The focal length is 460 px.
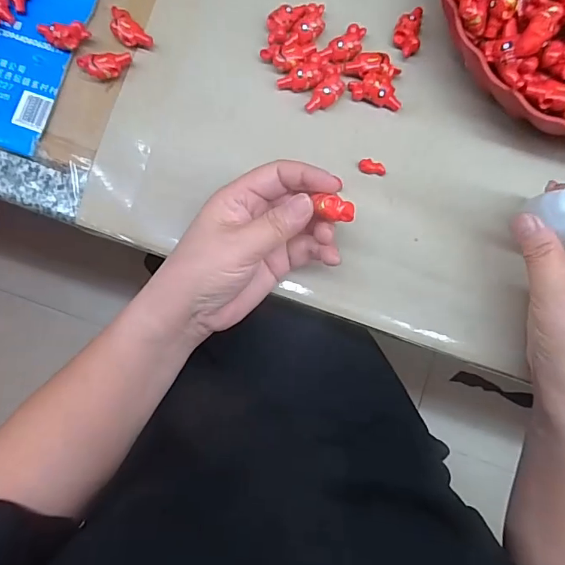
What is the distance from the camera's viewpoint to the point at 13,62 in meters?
0.33

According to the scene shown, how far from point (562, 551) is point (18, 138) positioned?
0.46 metres

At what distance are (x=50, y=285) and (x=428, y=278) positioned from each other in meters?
1.26

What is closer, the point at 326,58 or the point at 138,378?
the point at 138,378

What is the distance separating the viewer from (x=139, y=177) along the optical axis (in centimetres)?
32.6

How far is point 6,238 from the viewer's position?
1160mm

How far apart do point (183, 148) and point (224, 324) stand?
0.441 feet

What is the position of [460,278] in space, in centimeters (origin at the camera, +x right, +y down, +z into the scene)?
(12.0, -0.3, 31.8)

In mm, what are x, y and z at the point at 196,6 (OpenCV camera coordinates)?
(-65, -204, 336)

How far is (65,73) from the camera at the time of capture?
0.33 metres

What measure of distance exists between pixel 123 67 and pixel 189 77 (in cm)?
4.7

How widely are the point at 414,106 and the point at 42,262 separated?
3.973 ft

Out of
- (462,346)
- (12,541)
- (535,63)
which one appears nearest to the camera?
(12,541)

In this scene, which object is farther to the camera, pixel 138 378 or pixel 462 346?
pixel 462 346

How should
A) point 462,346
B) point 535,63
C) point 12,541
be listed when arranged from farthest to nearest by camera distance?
point 462,346 > point 535,63 > point 12,541

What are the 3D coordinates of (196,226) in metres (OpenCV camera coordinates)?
(-0.053, -0.034, 0.274)

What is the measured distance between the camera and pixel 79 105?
1.078 feet

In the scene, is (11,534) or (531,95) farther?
(531,95)

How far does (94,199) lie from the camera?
0.33 metres

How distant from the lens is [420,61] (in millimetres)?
335

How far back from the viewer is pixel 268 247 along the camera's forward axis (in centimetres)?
26.8

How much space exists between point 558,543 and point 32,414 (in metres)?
0.34

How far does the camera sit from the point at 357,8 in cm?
34.4
